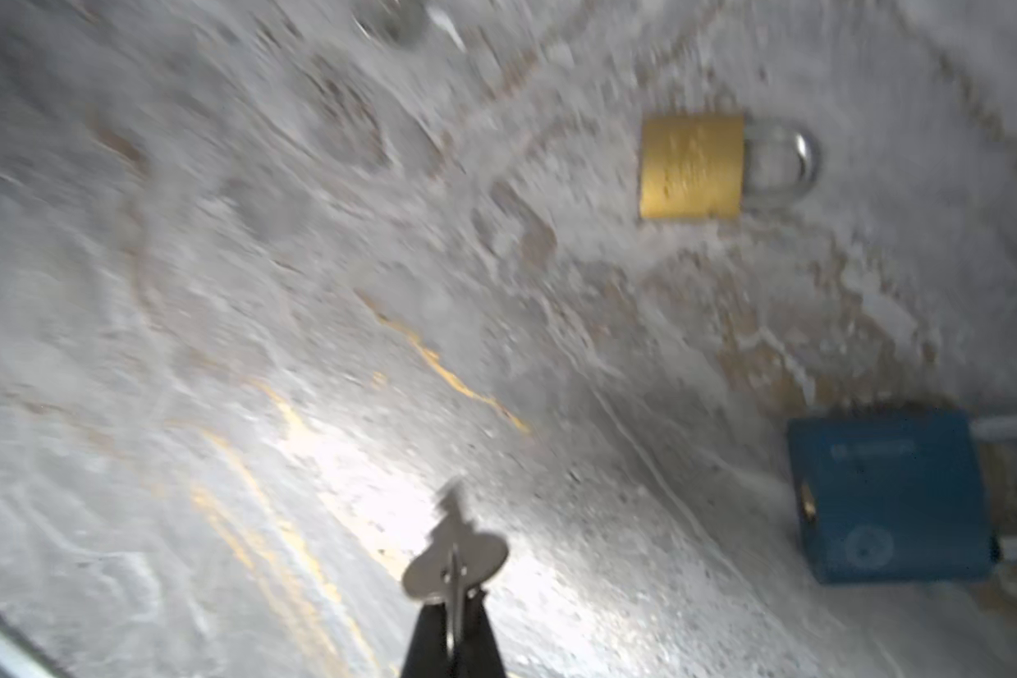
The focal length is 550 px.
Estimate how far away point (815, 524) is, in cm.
13.3
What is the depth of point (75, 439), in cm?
19.5
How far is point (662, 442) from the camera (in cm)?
15.1
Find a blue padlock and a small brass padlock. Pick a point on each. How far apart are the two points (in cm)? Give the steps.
Blue padlock: pixel (886, 474), depth ≈ 12.8 cm
Small brass padlock: pixel (695, 145), depth ≈ 13.9 cm
Gap across the image ≈ 8.5 cm
Depth gap = 13.9 − 12.8 = 1.1 cm
Total distance = √(gap across the image² + depth gap²) = √(8.5² + 1.1²) = 8.6 cm
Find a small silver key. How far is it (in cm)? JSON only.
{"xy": [449, 556], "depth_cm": 15.6}
